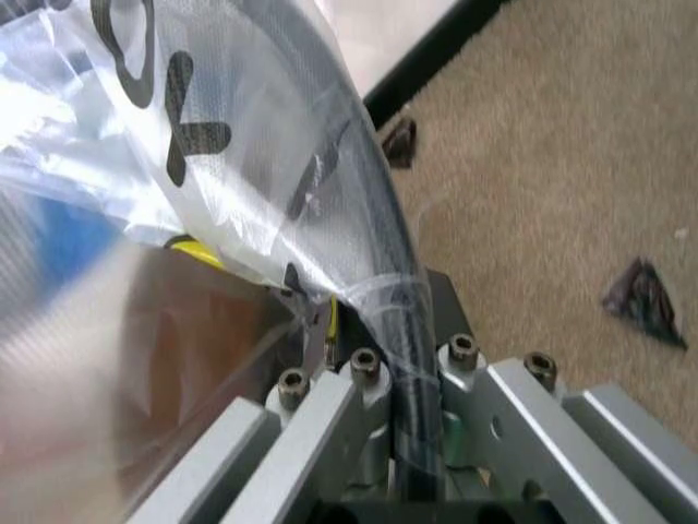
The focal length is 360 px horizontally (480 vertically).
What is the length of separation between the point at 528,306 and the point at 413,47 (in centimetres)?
28.8

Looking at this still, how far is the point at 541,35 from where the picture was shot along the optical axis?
0.420 meters

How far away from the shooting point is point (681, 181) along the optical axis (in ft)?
1.005

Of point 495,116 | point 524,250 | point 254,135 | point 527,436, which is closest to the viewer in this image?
point 527,436

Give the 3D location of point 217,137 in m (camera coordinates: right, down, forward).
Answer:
(-0.033, -0.025, 0.090)

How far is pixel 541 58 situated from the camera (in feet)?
1.355

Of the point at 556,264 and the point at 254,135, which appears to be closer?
the point at 254,135

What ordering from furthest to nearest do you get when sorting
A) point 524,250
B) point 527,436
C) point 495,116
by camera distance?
point 495,116
point 524,250
point 527,436

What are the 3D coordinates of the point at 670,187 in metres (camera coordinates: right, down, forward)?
(0.288, -0.052, 0.310)

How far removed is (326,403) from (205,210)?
53mm

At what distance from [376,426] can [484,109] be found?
42.8cm

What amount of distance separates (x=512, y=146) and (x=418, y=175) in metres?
0.117

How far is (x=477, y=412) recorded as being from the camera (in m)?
0.082

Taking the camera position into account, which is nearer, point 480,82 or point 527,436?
point 527,436

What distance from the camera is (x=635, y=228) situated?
318mm

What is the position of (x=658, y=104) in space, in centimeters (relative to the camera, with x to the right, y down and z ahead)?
(29.7, -11.5, 33.3)

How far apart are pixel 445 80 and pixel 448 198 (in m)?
0.136

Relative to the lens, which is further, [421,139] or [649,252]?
[421,139]

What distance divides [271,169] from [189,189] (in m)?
0.027

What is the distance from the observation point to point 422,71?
48.7 centimetres

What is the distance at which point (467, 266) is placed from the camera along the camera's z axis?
403mm

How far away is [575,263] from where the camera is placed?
339mm

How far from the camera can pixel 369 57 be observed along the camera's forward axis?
0.460 metres
